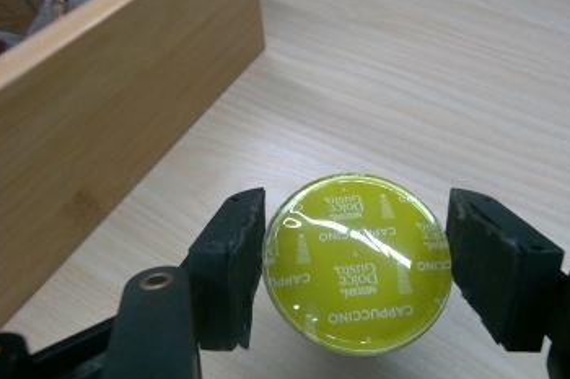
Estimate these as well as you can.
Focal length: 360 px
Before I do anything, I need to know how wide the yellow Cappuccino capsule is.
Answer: 0.046 m
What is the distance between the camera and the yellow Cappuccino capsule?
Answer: 0.084 m
